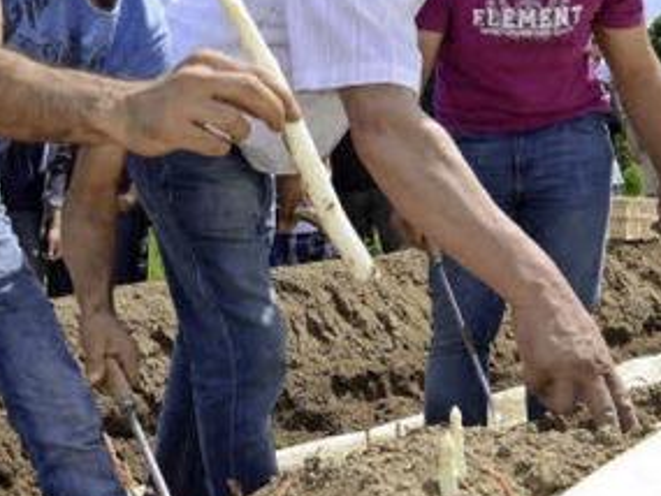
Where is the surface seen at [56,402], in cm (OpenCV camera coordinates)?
(-51, 29, 261)

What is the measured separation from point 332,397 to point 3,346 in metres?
3.33

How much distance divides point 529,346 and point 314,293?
3.93m

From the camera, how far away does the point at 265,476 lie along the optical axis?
2.93 meters

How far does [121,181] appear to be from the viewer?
9.86 ft

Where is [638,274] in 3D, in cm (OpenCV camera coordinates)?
(160, 14, 748)

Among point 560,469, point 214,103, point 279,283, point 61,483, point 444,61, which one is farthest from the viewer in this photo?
point 279,283

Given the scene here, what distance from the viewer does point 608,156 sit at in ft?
12.7

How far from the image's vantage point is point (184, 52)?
2746mm

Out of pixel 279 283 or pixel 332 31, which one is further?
pixel 279 283

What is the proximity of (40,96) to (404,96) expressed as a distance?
710 millimetres

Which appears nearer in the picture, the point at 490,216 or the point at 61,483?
the point at 490,216

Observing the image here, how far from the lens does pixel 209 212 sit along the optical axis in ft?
9.21

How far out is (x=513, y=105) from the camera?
3.76m

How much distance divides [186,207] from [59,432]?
52 centimetres

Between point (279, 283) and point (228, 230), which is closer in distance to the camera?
point (228, 230)

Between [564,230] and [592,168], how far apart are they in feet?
0.62

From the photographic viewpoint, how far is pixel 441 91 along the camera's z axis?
153 inches

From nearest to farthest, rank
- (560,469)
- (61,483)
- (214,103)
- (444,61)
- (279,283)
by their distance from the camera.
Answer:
(214,103) → (560,469) → (61,483) → (444,61) → (279,283)

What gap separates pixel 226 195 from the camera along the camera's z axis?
280 centimetres

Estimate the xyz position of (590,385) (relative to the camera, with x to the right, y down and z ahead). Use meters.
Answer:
(0.40, 0.21, 2.19)

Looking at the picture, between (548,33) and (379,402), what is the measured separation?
8.72 feet

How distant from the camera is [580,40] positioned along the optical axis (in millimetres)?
3776
